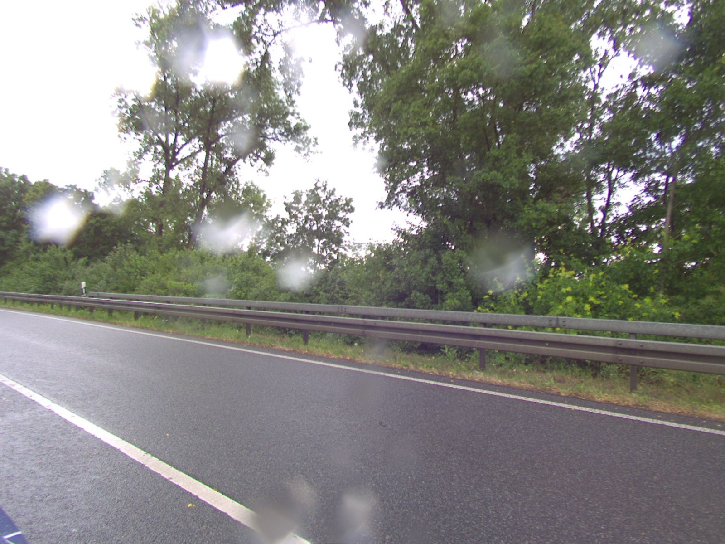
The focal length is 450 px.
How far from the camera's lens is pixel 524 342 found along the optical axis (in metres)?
6.60

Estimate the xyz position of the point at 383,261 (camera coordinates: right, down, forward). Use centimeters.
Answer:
(54, -26, 1207)

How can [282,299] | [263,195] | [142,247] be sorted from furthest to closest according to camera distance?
[263,195] > [142,247] > [282,299]

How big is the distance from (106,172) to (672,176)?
124 ft

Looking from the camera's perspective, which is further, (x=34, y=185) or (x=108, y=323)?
(x=34, y=185)

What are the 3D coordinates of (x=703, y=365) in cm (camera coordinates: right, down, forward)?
(377, 100, 527)

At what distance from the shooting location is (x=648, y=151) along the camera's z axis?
1006 cm

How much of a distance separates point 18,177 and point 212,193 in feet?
55.2

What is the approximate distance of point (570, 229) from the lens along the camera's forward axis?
1243cm

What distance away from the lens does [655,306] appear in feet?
24.2

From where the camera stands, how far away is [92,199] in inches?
1298

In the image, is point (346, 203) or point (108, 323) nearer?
point (108, 323)

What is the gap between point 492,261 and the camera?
30.5ft

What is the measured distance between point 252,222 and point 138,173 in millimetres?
9618

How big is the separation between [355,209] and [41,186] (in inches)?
1062

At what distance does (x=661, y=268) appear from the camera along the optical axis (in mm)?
8496

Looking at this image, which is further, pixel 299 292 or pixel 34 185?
pixel 34 185

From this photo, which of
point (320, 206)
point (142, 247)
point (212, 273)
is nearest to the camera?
point (212, 273)

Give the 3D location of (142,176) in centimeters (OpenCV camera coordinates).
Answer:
(-1819, -765, 3627)

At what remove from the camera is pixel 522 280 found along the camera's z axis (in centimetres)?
994

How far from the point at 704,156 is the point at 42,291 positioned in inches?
1068

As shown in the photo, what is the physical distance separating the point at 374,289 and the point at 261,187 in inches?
1279

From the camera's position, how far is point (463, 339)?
7022 mm
